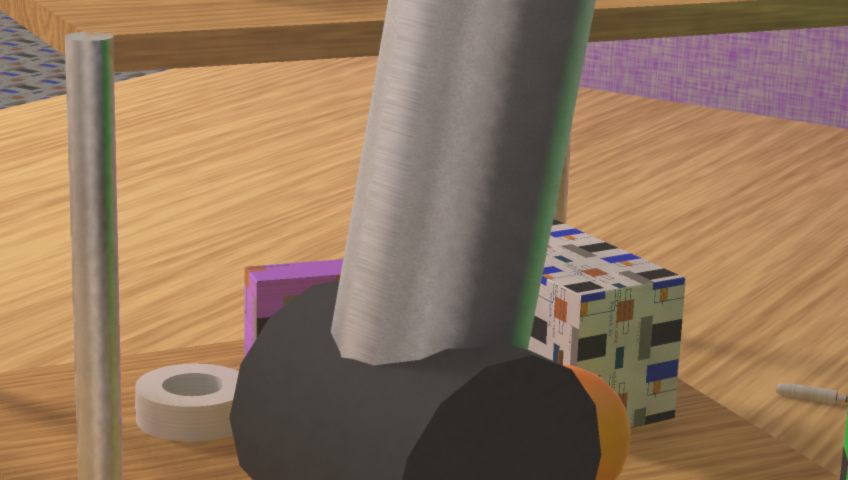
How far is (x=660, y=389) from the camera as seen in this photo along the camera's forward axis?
0.914 meters

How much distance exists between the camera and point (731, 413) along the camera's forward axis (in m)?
0.935

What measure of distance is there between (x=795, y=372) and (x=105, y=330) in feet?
1.709

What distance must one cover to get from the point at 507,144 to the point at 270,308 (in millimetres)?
462

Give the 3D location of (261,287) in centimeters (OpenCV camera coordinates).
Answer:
(-8.5, 2.5, 90.9)

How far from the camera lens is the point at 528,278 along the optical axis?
0.486 m

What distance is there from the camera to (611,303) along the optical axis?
88.0cm

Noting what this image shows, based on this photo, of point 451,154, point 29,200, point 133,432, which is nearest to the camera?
point 451,154

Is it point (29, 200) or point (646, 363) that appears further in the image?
point (29, 200)

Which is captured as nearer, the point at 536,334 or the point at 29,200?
the point at 536,334

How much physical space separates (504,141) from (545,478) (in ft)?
0.319

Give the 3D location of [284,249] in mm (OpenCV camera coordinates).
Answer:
(-99, 7, 1233)

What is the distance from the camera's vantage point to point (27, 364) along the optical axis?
1.008 m

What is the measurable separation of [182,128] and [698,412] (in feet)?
2.473

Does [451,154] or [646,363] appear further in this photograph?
[646,363]

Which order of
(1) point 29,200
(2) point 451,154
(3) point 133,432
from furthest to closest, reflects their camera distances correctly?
(1) point 29,200 > (3) point 133,432 > (2) point 451,154

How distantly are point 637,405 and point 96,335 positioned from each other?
14.15 inches

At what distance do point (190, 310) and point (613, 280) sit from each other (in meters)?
0.325

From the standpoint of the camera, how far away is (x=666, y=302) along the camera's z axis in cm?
90.0

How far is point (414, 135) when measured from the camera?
0.470 meters

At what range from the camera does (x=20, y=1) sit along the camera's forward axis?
702 millimetres

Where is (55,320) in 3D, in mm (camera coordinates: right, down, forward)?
(-228, 50, 1079)

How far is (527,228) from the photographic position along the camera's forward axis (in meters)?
0.479
